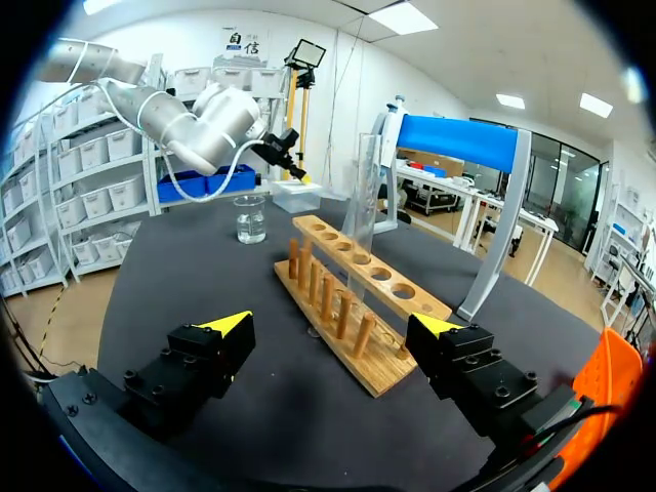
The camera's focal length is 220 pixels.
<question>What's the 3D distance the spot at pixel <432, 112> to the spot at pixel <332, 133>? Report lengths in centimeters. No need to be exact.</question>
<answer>244 cm</answer>
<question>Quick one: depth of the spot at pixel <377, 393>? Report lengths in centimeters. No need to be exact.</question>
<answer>15 cm</answer>
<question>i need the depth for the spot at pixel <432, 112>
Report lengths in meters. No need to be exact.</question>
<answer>3.40 m</answer>
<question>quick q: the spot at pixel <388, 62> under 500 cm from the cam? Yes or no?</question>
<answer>yes</answer>
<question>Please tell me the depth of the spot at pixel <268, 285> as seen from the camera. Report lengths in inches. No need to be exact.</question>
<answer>12 in</answer>
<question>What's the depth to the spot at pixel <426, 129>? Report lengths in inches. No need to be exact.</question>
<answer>12 in</answer>
